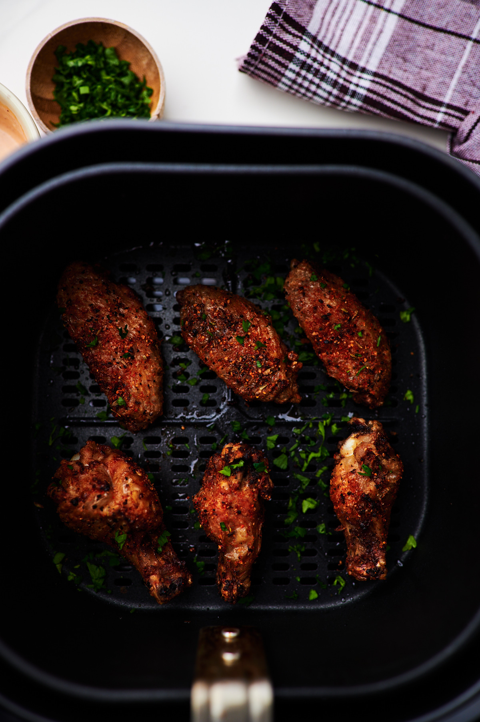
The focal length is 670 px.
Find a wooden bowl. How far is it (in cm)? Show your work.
Position in the image: (84, 35)
Opposite edges: (27, 78), (155, 52)
Apparent span = sqrt((155 - 27)**2 + (78 - 52)**2) = 131 px
Actual span ~ 7.2 cm
Distance from the camera = focal length * actual span / apparent span = 670 * 7.2 / 131 = 36.8 cm
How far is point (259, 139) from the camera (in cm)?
30.8
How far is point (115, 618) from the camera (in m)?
0.379
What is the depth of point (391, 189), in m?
0.331
